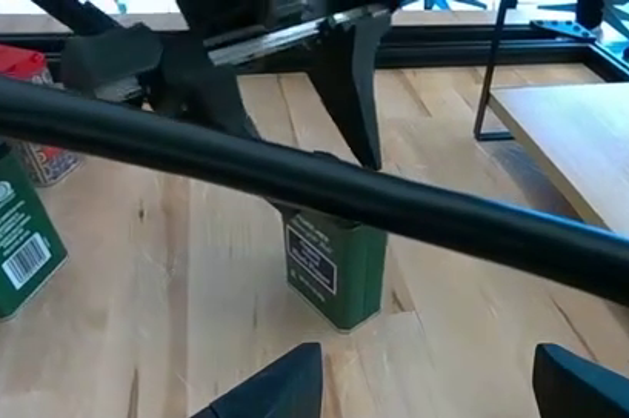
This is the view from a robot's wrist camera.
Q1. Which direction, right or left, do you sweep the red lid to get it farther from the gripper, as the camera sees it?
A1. Left.

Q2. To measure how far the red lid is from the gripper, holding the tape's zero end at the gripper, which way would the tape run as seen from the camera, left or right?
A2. Left.

